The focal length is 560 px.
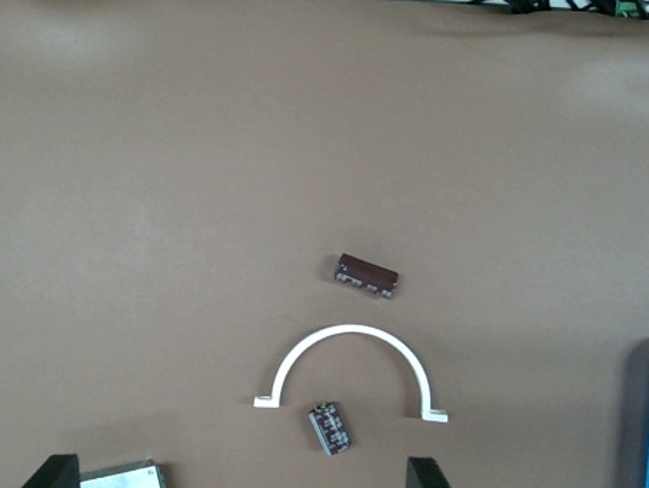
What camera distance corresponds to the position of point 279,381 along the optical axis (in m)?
0.558

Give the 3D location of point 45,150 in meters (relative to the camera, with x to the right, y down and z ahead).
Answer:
(-0.307, -0.102, 0.589)

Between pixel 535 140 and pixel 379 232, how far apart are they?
7.67 inches

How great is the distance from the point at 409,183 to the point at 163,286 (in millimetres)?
286

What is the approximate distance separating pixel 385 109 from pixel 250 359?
0.306 metres

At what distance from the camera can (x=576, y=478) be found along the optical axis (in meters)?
0.589

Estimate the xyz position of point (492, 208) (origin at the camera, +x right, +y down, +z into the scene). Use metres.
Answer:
(0.178, -0.037, 0.612)

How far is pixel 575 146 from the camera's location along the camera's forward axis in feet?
2.046

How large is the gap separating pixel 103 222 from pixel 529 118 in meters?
0.474

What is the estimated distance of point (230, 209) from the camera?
596mm

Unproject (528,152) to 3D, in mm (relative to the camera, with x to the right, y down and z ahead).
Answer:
(217, -97, 620)

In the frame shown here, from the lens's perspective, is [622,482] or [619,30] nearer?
[622,482]

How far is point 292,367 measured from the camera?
584mm

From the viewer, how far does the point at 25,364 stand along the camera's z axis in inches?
22.28

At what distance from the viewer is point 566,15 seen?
2.092ft

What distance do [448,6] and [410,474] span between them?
591mm

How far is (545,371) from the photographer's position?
59.9cm

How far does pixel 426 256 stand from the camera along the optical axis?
23.76 inches

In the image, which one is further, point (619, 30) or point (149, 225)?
point (619, 30)

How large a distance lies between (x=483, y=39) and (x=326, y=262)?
29.7 cm
